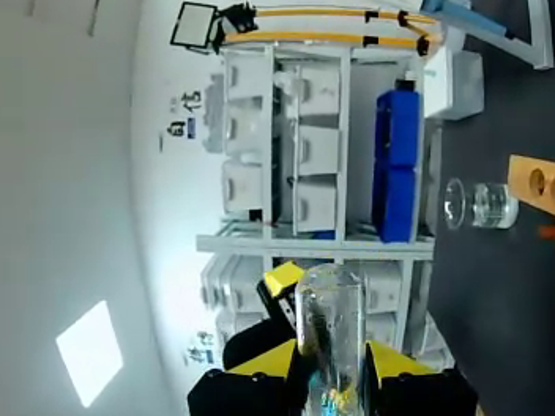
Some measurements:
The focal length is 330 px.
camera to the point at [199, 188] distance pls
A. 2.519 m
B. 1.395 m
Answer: A. 2.519 m
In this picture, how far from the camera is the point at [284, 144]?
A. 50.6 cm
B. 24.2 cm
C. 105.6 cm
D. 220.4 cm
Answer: D. 220.4 cm
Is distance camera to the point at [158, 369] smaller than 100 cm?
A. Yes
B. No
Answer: B. No
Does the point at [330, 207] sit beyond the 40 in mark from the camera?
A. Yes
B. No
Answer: A. Yes
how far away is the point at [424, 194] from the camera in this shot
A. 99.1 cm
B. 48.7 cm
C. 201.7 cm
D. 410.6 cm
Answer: C. 201.7 cm
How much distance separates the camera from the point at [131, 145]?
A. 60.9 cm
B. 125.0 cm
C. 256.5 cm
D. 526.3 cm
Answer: C. 256.5 cm
